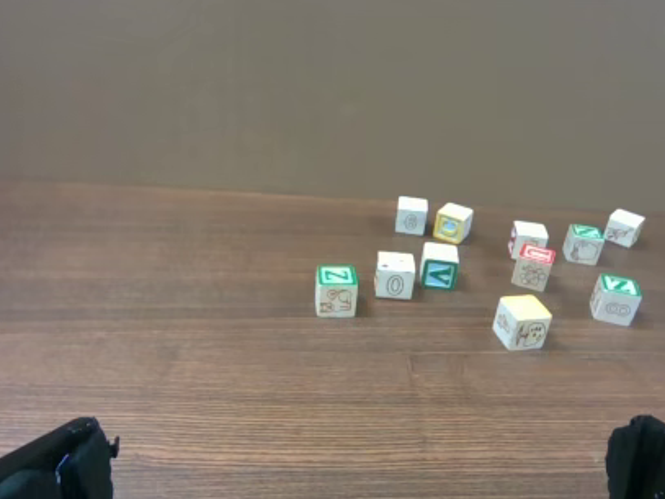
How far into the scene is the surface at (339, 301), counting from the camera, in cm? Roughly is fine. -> 41
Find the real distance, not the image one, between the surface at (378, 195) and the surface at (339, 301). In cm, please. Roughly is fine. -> 25
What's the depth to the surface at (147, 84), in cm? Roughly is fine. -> 57
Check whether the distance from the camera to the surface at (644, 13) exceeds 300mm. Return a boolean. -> true
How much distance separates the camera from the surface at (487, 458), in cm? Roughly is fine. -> 30
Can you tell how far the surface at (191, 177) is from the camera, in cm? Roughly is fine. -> 62
